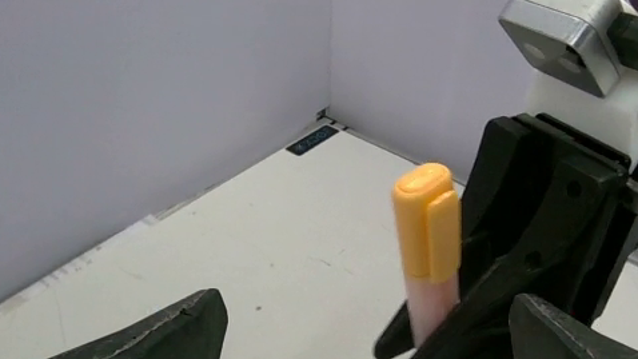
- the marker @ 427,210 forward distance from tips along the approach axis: 0.04 m
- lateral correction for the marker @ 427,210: Right by 0.02 m
